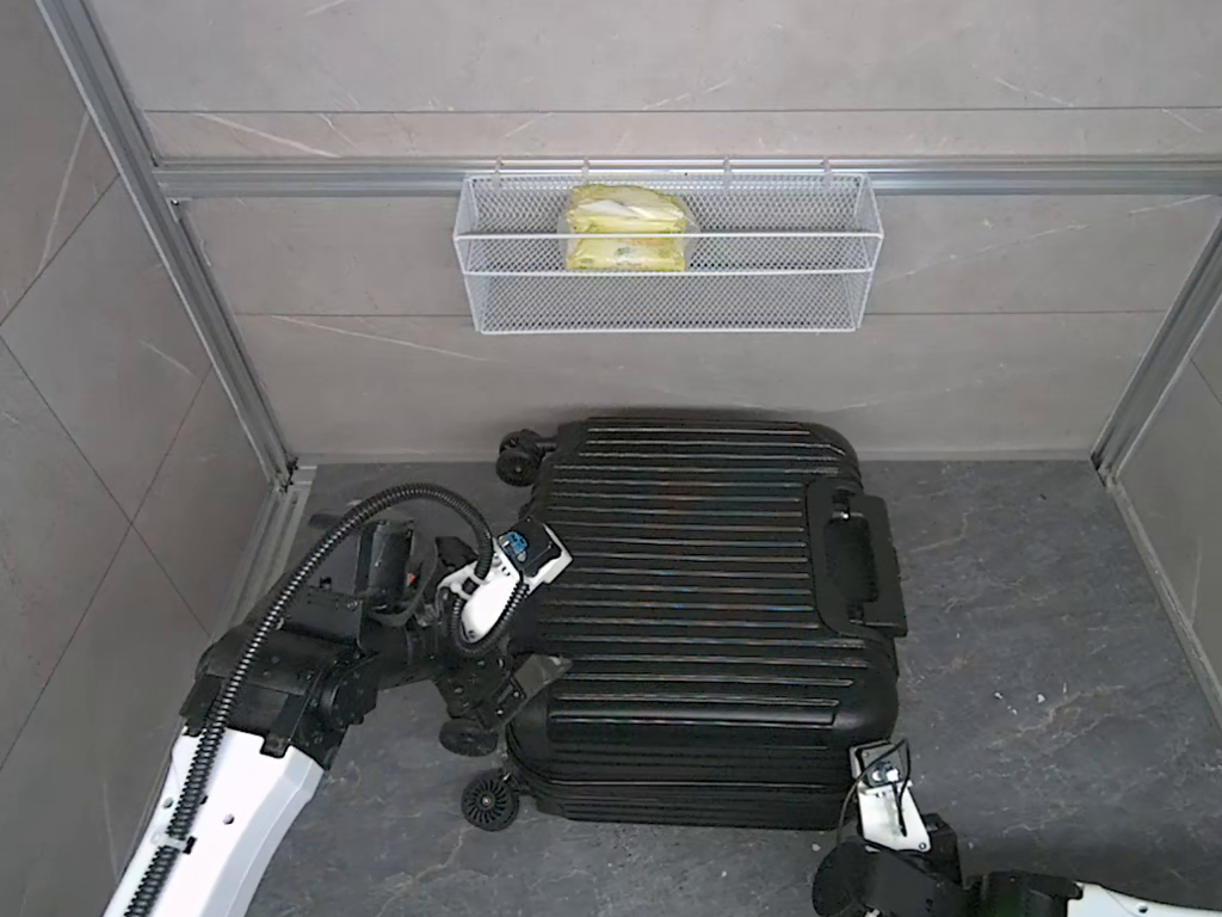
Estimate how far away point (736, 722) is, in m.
0.745
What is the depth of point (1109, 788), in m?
0.930
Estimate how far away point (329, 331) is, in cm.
111.6
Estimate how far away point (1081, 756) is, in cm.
95.3
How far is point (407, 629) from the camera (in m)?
0.578
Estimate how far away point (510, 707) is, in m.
0.636
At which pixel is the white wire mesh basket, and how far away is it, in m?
(584, 253), 0.881 m
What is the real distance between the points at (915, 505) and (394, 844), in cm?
77.5
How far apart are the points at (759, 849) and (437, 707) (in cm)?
41.1
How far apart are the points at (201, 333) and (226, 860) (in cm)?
83.1
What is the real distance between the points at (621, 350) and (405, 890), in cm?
68.2
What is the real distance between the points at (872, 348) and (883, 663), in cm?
49.9
